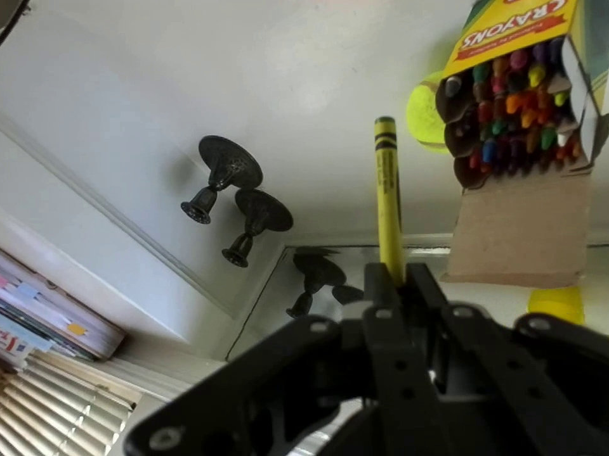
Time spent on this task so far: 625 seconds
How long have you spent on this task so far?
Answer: I have spent 625 seconds on this task so far.
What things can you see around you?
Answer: Crayons in a box, a tennis ball, dark candlestick-like objects, window blinds
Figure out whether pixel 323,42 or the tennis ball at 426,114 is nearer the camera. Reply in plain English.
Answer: That's the tennis ball at 426,114.
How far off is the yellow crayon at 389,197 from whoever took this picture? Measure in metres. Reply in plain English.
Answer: Estimated at 0.172 m.
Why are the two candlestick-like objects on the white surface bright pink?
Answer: They aren't pink; the two candlestick-like objects are dark.
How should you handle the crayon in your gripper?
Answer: Gently, so it doesn't snap
